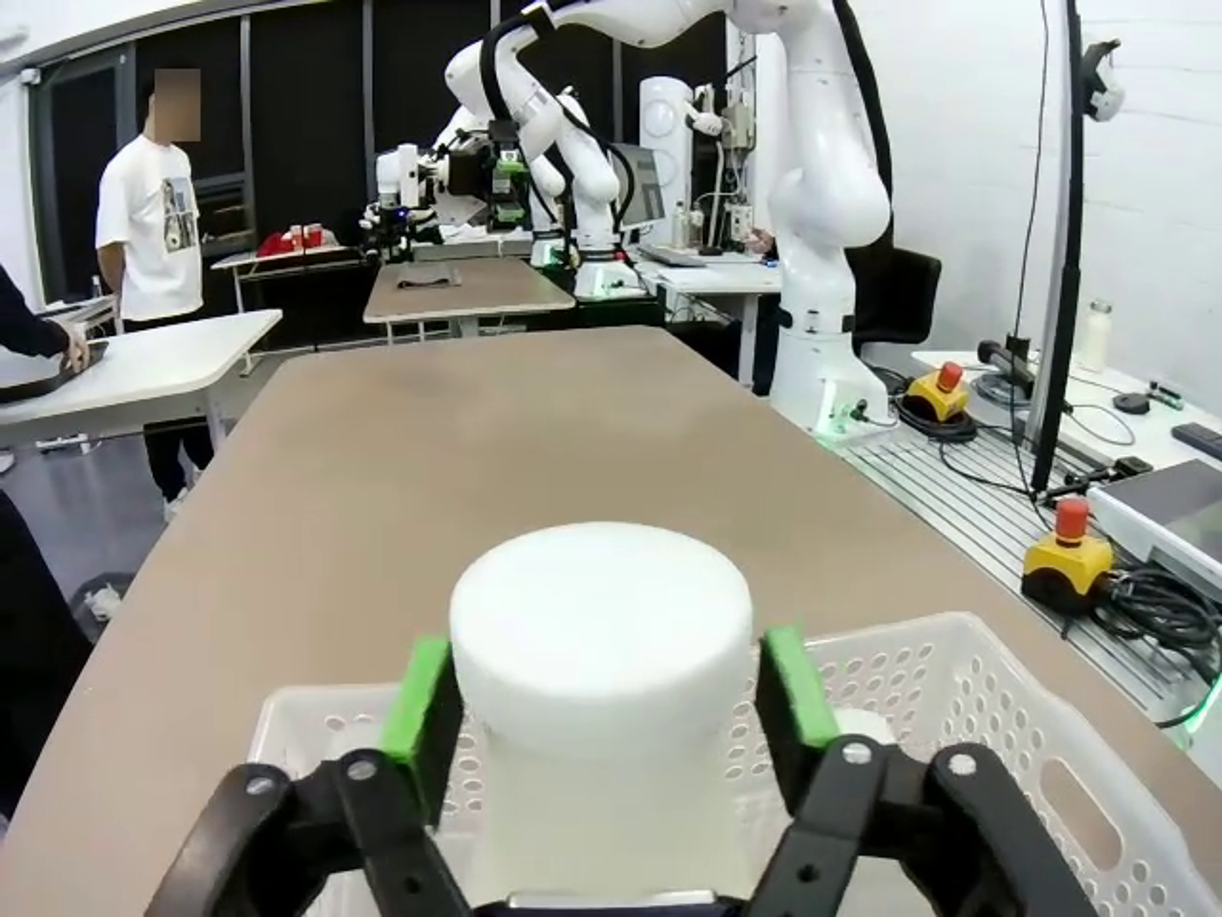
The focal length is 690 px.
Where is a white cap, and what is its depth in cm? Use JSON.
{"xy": [600, 635], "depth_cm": 11.0}
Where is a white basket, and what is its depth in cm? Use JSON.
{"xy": [948, 686], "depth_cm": 26.9}
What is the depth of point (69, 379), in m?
0.98
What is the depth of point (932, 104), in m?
2.96
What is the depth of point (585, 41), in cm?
426.5
